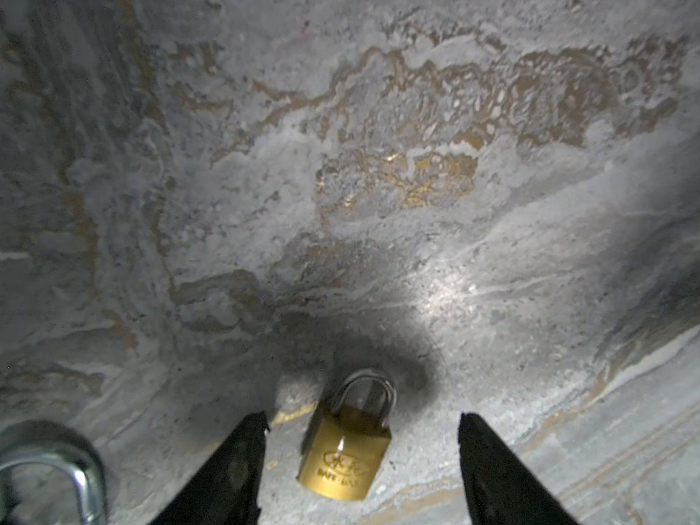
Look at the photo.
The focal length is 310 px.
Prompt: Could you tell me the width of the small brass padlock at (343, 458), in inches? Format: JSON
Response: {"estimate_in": 0.9}

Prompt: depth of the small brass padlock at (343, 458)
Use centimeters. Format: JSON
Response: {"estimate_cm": 9.9}

